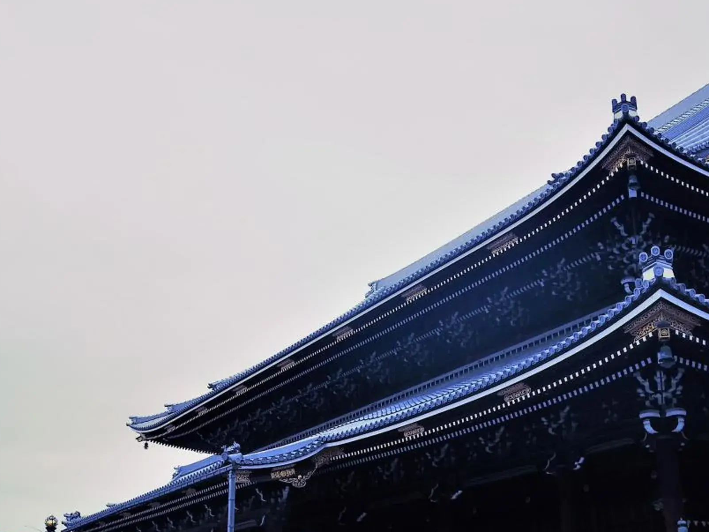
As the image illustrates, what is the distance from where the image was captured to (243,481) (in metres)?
24.9

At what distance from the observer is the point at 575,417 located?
1855 cm

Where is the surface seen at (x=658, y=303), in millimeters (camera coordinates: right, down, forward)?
(4998, 620, 14729)

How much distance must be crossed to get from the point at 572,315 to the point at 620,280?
1.85m

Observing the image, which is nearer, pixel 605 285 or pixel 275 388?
pixel 605 285

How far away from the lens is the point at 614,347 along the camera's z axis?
16051 mm

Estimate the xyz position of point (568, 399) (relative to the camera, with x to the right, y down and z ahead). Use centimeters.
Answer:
(432, 272, 1809)

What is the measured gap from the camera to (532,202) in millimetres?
20178

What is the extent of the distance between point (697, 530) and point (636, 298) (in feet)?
20.1

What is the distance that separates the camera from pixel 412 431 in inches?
833

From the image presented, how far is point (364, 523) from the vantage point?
2635 centimetres

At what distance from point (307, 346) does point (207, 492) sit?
5685 millimetres

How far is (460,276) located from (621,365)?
7607 millimetres

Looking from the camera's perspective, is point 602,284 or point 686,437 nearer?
point 686,437

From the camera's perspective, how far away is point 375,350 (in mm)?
28730

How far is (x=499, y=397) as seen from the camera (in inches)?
729

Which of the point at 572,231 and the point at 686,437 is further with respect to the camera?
the point at 572,231

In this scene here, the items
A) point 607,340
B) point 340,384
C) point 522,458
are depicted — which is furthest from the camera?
point 340,384

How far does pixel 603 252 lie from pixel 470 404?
491 cm

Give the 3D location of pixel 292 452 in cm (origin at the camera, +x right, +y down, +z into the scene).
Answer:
(-173, 514, 2430)

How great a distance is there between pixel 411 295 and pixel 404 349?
3.31 metres

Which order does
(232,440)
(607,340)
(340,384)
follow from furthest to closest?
1. (232,440)
2. (340,384)
3. (607,340)

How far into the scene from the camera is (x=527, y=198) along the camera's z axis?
106ft
